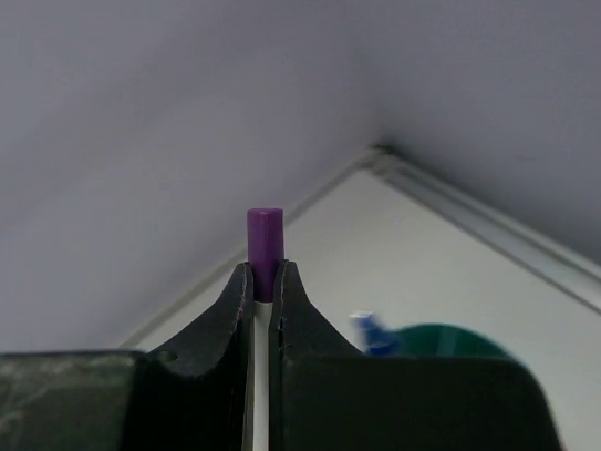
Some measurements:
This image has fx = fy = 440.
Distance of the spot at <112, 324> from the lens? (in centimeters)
61.7 centimetres
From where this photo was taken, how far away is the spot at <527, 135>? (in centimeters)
42.9 centimetres
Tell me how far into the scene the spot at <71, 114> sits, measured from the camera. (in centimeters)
45.7 centimetres
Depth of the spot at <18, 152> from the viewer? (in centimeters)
44.8 centimetres
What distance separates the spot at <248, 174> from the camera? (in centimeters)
61.2 centimetres
